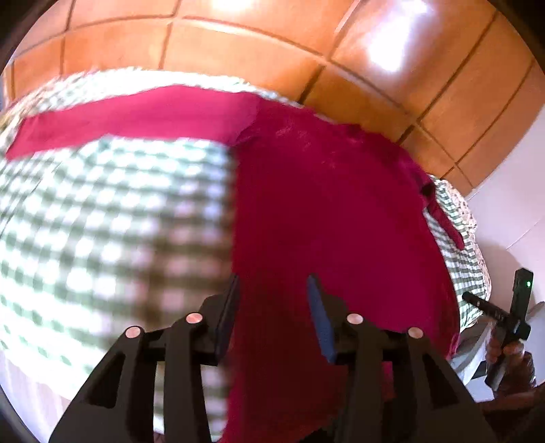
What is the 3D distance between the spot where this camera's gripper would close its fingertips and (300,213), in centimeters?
12.8

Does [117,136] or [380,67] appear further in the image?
[380,67]

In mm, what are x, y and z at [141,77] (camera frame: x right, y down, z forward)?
(-304, -354, 330)

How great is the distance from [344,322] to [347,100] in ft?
2.092

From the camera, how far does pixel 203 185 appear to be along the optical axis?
239mm

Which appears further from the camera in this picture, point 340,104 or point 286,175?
point 340,104

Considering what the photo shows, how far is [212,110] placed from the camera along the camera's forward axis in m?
0.273

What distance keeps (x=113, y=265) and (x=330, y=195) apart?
10.65 inches

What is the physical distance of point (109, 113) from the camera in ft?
0.702

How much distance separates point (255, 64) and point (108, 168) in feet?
1.515

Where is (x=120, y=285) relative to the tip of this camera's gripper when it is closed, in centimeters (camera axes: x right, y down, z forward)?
(-12.7, 1.3, 1.0)

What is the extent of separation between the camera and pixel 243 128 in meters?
0.280

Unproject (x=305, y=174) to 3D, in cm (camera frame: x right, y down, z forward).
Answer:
(4.7, -7.4, 28.3)

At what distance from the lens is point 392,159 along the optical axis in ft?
1.473

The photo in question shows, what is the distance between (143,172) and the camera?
8.34 inches

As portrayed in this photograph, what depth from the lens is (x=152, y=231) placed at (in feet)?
0.594

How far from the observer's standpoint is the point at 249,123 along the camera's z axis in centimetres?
29.0

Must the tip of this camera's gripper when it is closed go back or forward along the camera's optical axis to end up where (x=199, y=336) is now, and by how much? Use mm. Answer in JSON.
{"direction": "back", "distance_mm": 61}

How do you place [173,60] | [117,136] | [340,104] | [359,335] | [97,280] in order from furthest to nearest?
[340,104] → [173,60] → [117,136] → [97,280] → [359,335]

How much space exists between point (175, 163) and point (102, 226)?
12.3 cm

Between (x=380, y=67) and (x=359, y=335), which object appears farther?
(x=380, y=67)

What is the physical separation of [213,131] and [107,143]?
0.153m

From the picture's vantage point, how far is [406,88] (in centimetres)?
44.0

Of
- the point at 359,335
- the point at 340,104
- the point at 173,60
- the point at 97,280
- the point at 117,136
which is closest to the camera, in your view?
the point at 359,335

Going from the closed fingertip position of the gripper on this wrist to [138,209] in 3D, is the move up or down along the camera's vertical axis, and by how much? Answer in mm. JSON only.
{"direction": "up", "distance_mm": 54}

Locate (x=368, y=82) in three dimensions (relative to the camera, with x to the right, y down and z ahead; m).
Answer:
(0.282, -0.423, 0.455)

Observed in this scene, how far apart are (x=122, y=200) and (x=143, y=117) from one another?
0.142m
